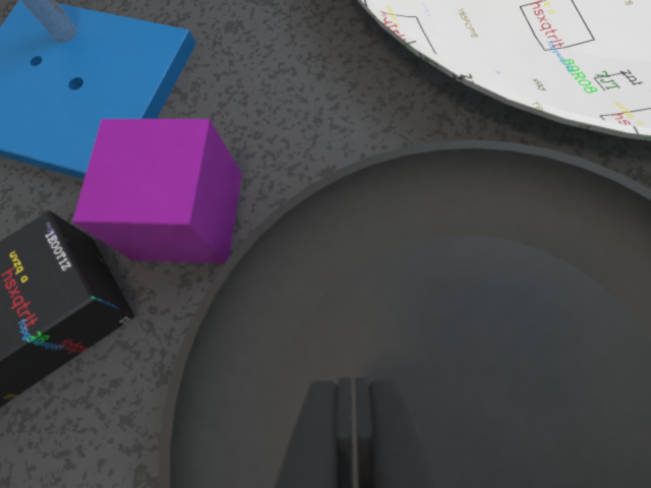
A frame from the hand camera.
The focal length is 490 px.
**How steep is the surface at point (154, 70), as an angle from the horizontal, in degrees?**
0 deg.

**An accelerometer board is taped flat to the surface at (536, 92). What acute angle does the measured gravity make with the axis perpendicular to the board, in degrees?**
24 deg.

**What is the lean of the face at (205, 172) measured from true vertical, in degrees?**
0 deg.

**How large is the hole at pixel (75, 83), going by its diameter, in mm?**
6 mm.

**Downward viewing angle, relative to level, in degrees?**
68 deg.

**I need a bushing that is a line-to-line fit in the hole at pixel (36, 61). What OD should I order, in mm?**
5 mm.

